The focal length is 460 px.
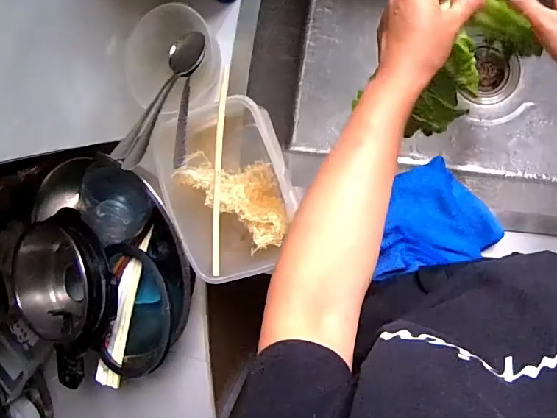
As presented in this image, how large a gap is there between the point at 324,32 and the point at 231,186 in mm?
327

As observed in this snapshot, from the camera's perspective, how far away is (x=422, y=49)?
0.331 m

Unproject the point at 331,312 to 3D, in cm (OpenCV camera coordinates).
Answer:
(3.6, 7.4, 32.0)

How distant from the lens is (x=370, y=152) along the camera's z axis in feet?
1.097

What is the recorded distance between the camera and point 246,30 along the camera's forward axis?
47.4 cm

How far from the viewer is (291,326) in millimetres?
306

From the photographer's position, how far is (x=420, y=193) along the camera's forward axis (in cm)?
45.6

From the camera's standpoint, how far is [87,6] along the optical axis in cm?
41.9

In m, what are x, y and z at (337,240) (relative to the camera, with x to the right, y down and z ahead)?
(0.043, 0.022, 0.329)

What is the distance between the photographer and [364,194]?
1.106 ft

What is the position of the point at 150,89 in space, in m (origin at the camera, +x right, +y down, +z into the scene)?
(-0.147, -0.123, 0.474)

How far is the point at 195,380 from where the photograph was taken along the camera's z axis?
58.8 centimetres

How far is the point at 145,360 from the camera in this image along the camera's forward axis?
49.3 cm
